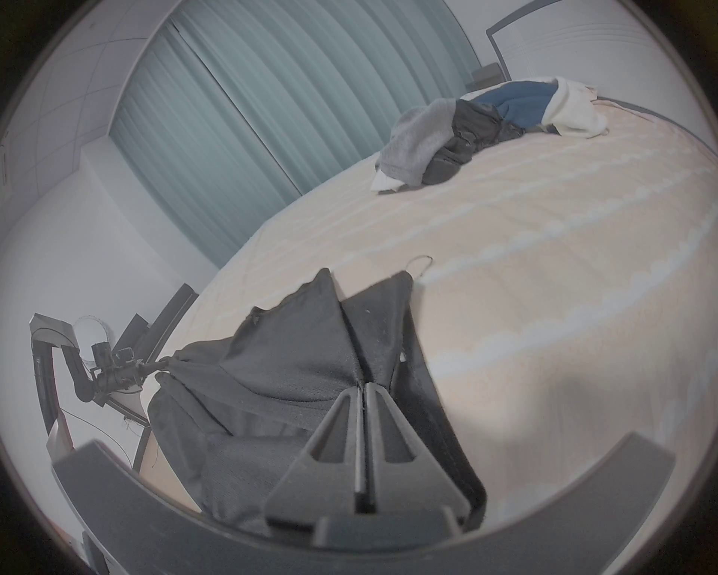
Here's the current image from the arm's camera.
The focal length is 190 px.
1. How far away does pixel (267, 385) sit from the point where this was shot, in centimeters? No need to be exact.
approx. 13cm
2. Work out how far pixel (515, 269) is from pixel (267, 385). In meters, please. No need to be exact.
approx. 0.20m
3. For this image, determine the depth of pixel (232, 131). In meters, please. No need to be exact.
approx. 1.18m
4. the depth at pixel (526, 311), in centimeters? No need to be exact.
approx. 9cm
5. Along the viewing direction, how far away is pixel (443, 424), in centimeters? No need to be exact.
approx. 8cm
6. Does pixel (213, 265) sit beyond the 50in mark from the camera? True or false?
true
